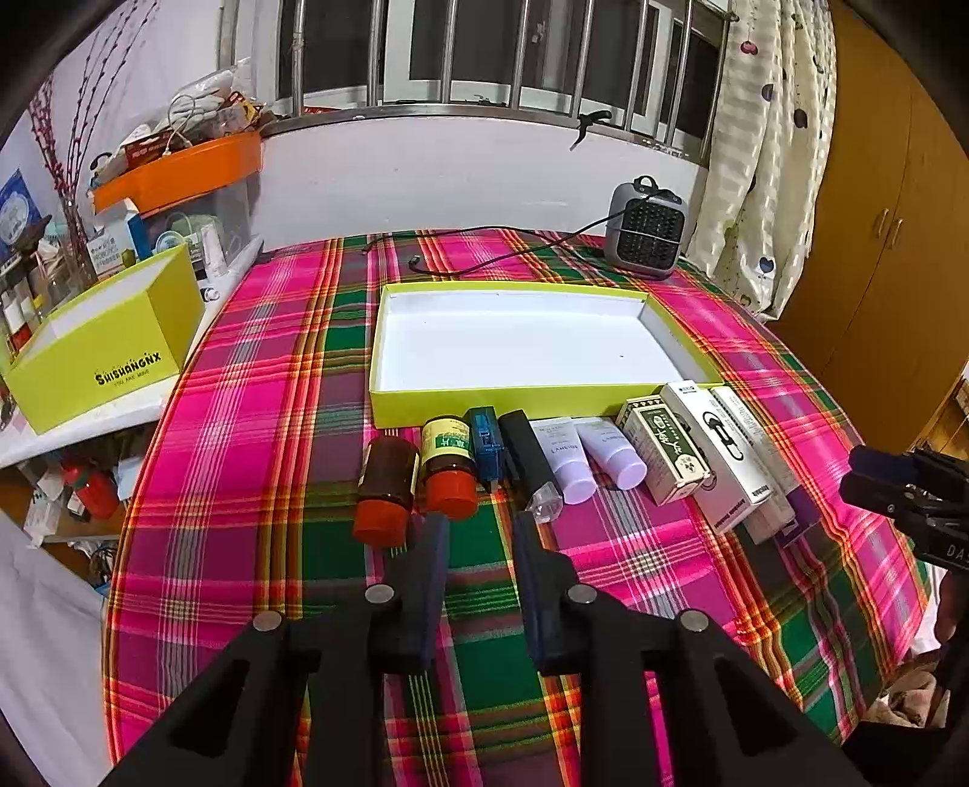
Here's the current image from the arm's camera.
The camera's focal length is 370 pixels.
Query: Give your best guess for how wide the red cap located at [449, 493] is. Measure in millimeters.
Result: about 27 millimeters
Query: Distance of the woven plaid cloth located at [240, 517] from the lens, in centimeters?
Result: about 19.3 centimeters
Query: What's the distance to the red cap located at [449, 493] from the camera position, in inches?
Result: about 7.5 inches
